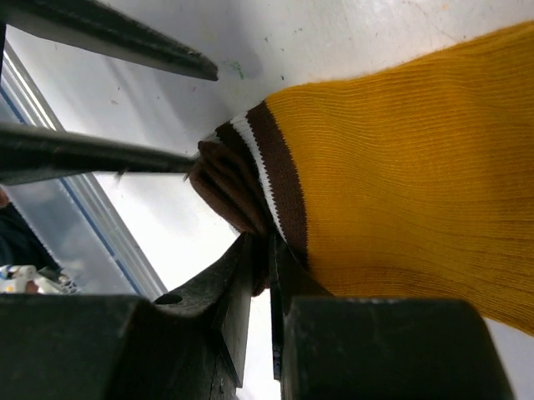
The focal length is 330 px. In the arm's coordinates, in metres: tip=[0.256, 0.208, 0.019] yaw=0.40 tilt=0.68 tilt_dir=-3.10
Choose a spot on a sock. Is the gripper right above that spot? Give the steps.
Sock: at (394, 172)
Going straight down, the gripper lands at: (262, 238)
Gap right in the picture ≈ 0.049 m
Gap up in the picture ≈ 0.055 m
Picture right, in the arm's axes = (cos(yaw), sin(yaw)) = (cos(0.40), sin(0.40)) = (0.921, 0.389)
Picture up, in the arm's axes = (-sin(yaw), cos(yaw)) = (-0.389, 0.921)
Move = gap right * picture right + gap up * picture up = 0.049 * (0.921, 0.389) + 0.055 * (-0.389, 0.921) = (0.024, 0.070) m
New position = tip + move = (0.256, 0.208) + (0.024, 0.070) = (0.280, 0.278) m
Distance to move = sqrt(0.024^2 + 0.070^2) = 0.074 m
Lined up (within 0.02 m)? 0.074 >= 0.02, so no
